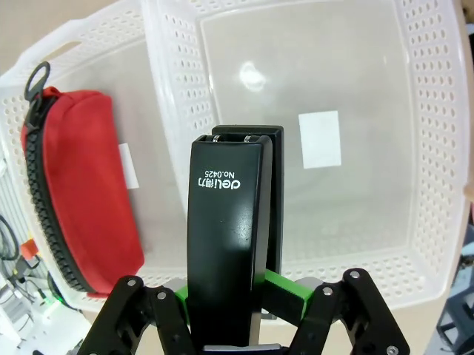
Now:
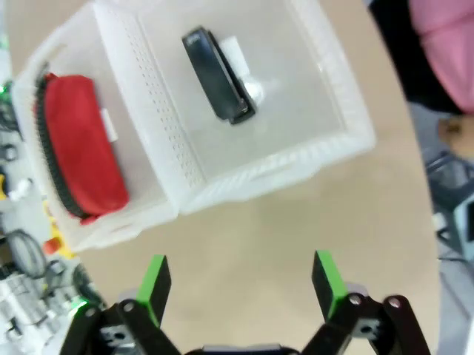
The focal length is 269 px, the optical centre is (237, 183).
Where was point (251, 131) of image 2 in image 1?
[316, 229]
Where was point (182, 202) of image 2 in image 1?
hidden
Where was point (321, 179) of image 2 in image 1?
hidden
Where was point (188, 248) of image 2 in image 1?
hidden
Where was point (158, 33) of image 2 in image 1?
[227, 63]
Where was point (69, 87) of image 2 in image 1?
[80, 114]
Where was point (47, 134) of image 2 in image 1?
[47, 194]
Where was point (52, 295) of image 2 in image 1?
[23, 281]
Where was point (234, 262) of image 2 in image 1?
hidden
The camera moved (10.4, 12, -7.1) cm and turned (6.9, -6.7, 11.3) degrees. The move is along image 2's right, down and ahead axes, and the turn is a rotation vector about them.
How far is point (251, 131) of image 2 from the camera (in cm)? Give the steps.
Match in image 1: (316, 229)
Lens distortion: small
With the camera's turn undone = (316, 229) rotated by (-6.9, 6.7, -11.3) degrees = (365, 245)
Shift in x = 365 - 251 = 114 px
Pixels from centre = 365 - 237 = 128 px
Depth = (focal length × move right - pixels from centre × move ahead) / shift = (269 × 10.4 - 128 × (-7.1)) / 114 = (2797.6 - (-908.8)) / 114 = 3706.4 / 114 = 32.5 cm
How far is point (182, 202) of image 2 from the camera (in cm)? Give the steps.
Match in image 1: hidden, so can't triangulate
Depth by eye ≈ 28.6 cm
